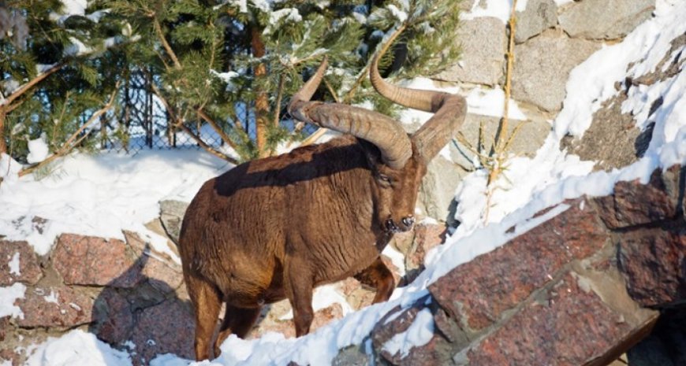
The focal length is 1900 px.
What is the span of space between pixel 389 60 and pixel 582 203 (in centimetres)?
1199

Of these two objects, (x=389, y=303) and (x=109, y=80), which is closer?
(x=389, y=303)

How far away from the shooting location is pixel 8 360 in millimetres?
17609

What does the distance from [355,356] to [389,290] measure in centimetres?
518

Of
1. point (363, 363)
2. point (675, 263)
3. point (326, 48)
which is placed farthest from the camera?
point (326, 48)

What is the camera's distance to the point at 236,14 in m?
19.0

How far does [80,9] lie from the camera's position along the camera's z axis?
2052 centimetres

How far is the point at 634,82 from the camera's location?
61.8 ft

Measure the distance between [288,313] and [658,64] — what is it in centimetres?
442

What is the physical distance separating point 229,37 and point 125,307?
3550mm

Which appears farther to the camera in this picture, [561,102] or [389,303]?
[561,102]

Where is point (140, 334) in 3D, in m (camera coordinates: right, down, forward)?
(-1.97, 1.47, 18.50)

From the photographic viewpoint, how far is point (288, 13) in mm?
18578

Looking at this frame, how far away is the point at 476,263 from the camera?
8.35m

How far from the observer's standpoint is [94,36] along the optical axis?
20156 mm

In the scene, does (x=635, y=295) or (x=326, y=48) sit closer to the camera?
(x=635, y=295)

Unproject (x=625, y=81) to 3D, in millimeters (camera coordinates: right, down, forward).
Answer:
(2874, -1034, 19328)

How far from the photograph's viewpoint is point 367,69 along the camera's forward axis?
63.9 feet

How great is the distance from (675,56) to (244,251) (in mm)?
5838

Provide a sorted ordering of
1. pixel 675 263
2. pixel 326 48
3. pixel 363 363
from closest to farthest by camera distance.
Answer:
pixel 675 263 → pixel 363 363 → pixel 326 48

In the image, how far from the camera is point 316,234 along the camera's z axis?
1343 centimetres

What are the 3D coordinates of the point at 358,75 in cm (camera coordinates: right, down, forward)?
(16, -110, 1950)

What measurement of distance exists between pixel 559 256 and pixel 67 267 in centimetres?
1098
